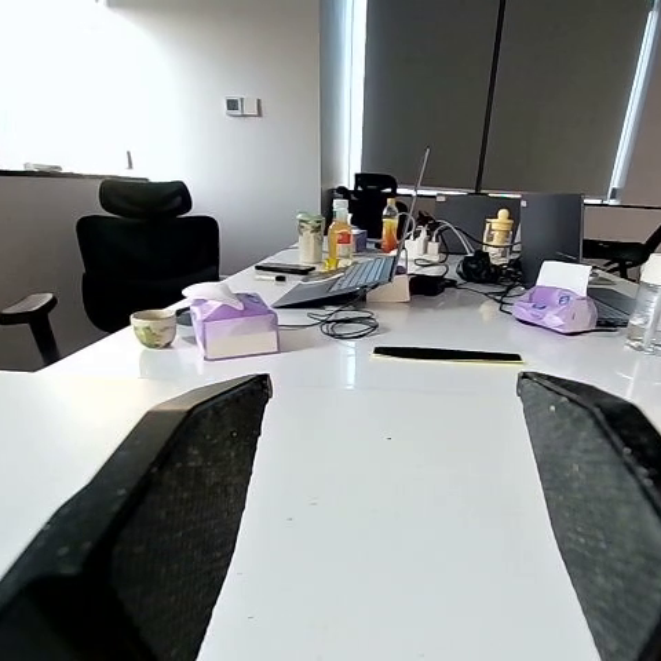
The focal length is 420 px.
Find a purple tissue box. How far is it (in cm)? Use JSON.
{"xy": [229, 331], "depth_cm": 54.0}
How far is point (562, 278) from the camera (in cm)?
74.6
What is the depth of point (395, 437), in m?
0.395
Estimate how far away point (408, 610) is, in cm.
23.1
